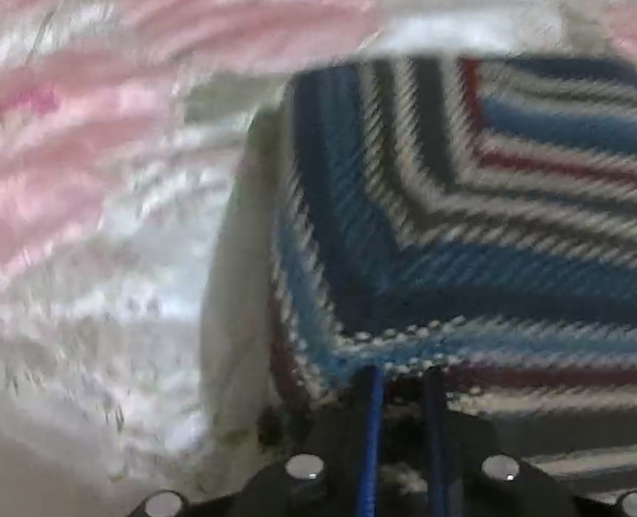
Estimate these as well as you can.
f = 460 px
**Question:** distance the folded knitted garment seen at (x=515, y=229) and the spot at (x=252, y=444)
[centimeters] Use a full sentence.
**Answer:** The segment joining the folded knitted garment seen at (x=515, y=229) and the spot at (x=252, y=444) has a length of 13 cm.

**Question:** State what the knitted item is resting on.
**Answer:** The knitted item is on a shiny, pale surface with a pink and green pattern.

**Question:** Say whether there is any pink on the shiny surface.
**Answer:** Yes, there is.

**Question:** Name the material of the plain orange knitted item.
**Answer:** It's not plain orange; it's multicolored and striped.

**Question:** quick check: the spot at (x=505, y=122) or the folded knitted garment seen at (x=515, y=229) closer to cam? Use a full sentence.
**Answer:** Of the spot at (x=505, y=122) and the folded knitted garment seen at (x=515, y=229), the camera is closer to the folded knitted garment seen at (x=515, y=229).

